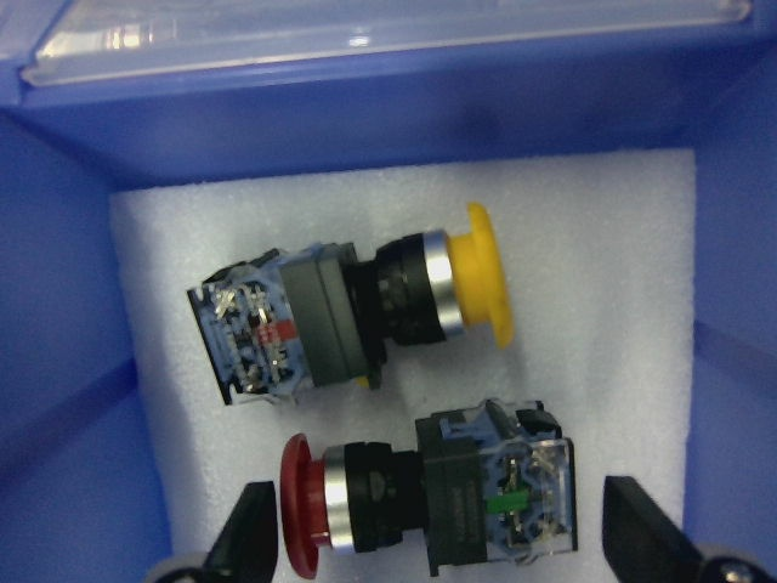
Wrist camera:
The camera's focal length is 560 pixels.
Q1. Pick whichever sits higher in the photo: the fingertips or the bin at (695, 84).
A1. In the photo, the bin at (695, 84) appears higher than the fingertips.

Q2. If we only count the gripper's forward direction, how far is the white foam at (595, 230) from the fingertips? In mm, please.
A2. Approximately 16 millimeters.

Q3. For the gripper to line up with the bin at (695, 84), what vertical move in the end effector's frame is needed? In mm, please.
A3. 111 millimeters up relative to the gripper axis.

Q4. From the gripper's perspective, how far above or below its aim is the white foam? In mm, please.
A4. Offset is 75 millimeters up.

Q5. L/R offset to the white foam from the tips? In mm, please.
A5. I'd say 48 millimeters right.

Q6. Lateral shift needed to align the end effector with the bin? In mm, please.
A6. 62 millimeters right.

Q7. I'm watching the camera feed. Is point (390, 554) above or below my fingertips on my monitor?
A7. In the frame, point (390, 554) is below the fingertips.

